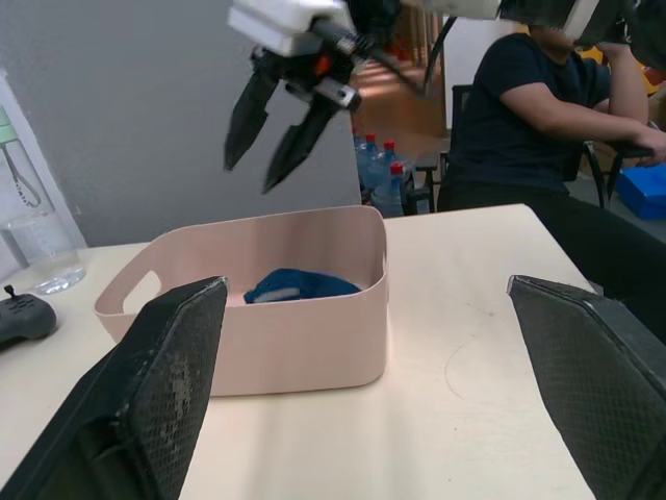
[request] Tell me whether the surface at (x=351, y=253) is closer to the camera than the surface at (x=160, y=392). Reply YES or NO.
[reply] NO
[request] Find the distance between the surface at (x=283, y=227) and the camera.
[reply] Approx. 437 millimeters
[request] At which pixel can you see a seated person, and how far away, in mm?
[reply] (x=562, y=126), 1093 millimeters
